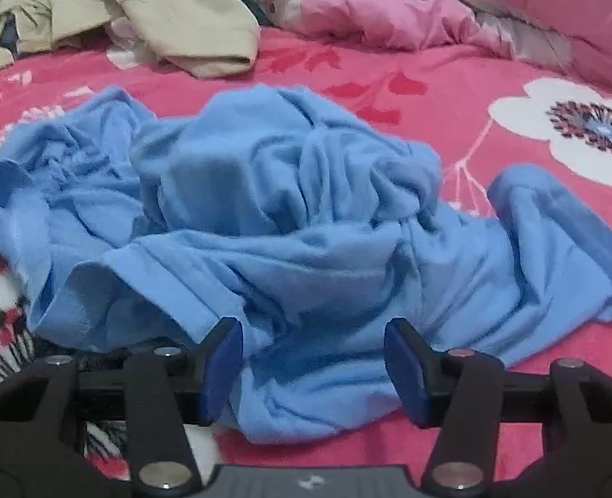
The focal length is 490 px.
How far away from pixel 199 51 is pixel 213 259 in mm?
451

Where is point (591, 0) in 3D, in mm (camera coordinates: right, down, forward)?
(343, -290, 471)

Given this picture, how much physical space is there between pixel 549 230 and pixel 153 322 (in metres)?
0.19

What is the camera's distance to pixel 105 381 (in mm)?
86

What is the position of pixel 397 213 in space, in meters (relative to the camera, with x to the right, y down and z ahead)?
(0.035, -0.013, 0.187)

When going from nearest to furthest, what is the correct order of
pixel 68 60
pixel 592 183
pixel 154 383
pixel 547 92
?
1. pixel 154 383
2. pixel 592 183
3. pixel 547 92
4. pixel 68 60

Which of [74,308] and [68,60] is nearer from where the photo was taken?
[74,308]

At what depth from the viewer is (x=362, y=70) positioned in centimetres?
55.6

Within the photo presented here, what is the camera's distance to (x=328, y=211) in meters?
0.18

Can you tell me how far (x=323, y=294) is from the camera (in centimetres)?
17.3

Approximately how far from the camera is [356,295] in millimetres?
177

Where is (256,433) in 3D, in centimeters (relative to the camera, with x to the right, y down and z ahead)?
(-1.7, 6.6, 16.8)

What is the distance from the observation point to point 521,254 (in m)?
0.22

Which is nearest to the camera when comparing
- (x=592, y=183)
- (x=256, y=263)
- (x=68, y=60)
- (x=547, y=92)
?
(x=256, y=263)

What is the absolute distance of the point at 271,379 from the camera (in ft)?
0.60

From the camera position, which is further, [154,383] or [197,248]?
[197,248]

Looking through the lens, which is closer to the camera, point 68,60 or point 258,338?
point 258,338

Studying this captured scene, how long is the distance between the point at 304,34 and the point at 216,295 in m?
0.59

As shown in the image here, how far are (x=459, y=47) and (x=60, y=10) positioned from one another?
0.60 m

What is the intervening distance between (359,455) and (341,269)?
0.229 feet

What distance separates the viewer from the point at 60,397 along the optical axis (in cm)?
7.5

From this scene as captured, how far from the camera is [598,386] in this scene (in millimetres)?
78

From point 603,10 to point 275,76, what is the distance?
16.05 inches
